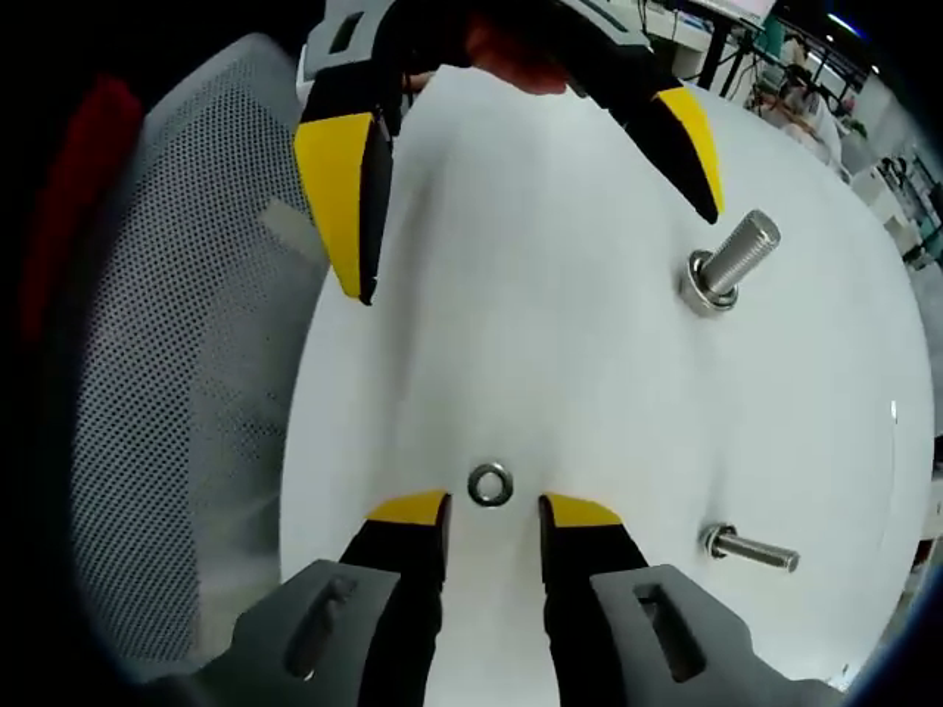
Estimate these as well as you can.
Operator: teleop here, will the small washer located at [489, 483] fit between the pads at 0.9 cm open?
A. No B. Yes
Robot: A. No
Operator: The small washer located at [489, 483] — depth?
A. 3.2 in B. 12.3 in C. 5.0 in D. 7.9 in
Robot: C. 5.0 in
